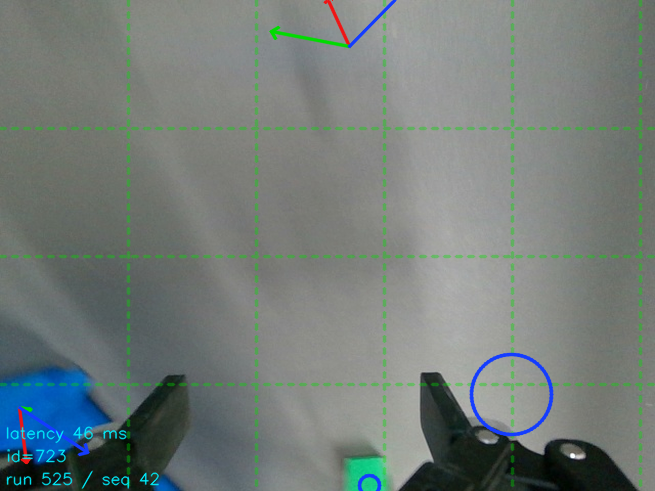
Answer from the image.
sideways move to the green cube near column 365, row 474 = 4 cm to the right
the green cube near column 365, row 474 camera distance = 37 cm
